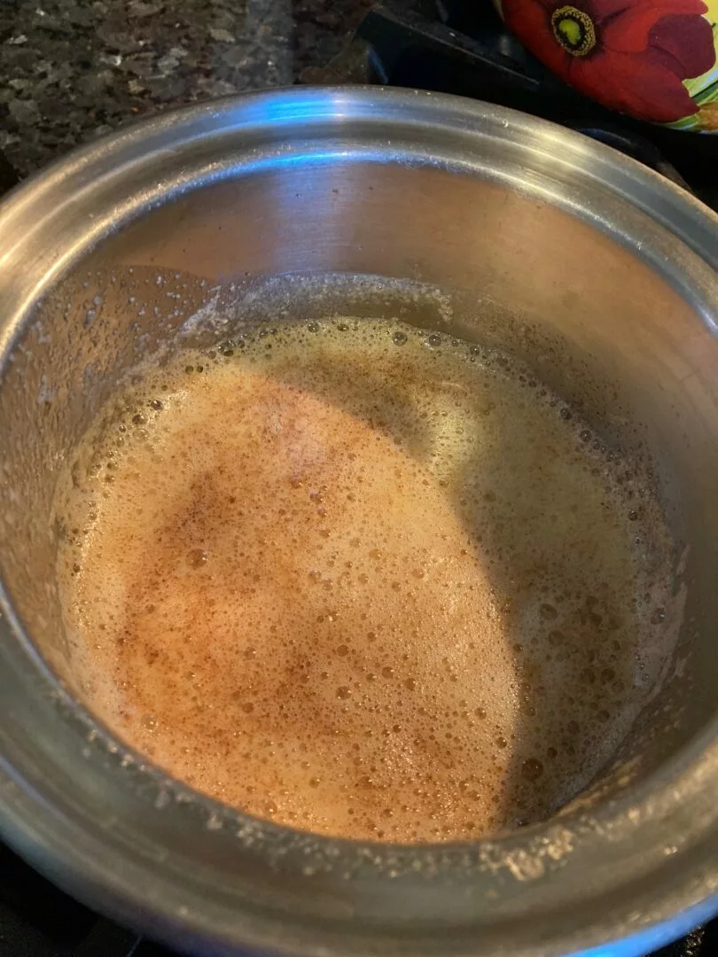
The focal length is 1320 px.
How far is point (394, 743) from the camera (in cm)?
30.5
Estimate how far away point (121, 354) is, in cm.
33.1
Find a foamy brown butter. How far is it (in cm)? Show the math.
Pixel: (363, 583)
Edges: (58, 506), (666, 649)
Size in the image = √((666 − 58)² + (649 − 506)²) = 625 px
Real size ≈ 15.5 cm
Depth = focal length × real size / size in the image = 1320 × 15.5 / 625 = 32.7 cm
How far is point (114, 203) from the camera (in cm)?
29.4
